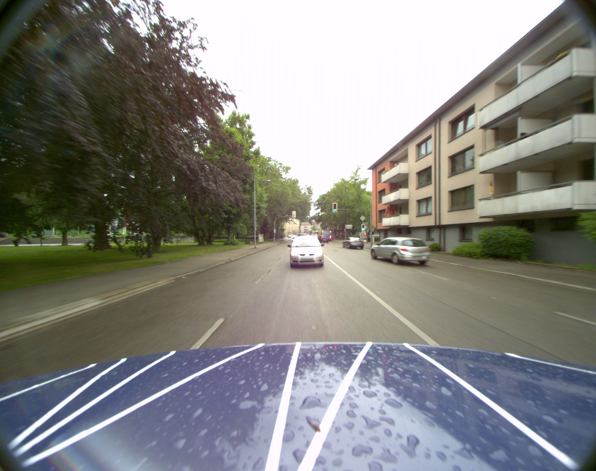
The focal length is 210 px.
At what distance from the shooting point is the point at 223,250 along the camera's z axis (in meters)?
21.8

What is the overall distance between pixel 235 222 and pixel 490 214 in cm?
2685

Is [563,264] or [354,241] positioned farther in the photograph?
[354,241]

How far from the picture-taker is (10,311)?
4.45 m

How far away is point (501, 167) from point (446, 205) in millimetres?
5470

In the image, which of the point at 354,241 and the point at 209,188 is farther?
the point at 354,241

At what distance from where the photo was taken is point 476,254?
13.1m

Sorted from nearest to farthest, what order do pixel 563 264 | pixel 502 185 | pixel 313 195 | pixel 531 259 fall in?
pixel 563 264, pixel 531 259, pixel 502 185, pixel 313 195

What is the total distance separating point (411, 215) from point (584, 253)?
13.0m

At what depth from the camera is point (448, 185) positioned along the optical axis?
1679 centimetres

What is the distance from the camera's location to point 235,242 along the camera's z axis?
30.6 m

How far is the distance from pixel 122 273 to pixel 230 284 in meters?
5.40

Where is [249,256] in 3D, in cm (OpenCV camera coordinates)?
(-452, 168, 1921)

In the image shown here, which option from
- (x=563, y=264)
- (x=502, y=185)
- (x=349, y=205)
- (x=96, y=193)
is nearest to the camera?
(x=96, y=193)

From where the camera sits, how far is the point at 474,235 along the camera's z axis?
14857mm

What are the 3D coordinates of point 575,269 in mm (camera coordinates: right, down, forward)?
(11693, 1339, 8852)

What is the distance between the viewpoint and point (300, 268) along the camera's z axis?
33.2 ft

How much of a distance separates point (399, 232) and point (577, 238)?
15.9 meters

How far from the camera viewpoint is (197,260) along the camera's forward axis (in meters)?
14.4

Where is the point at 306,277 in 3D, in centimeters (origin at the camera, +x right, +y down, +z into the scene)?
(30, 157, 844)

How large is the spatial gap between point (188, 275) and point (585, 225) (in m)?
16.0

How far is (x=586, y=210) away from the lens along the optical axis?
8.60 m

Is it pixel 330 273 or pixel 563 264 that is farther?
pixel 563 264
